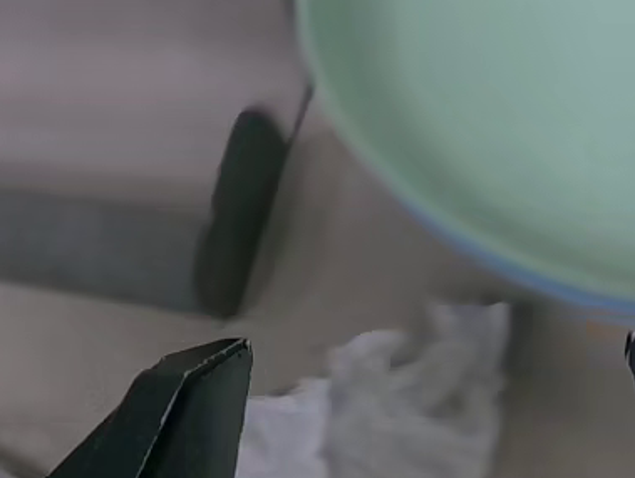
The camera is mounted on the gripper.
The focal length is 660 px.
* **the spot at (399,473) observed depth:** 12.7 cm
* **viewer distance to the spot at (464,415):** 12.7 cm
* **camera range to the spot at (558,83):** 15.6 cm
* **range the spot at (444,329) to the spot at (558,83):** 6.8 cm
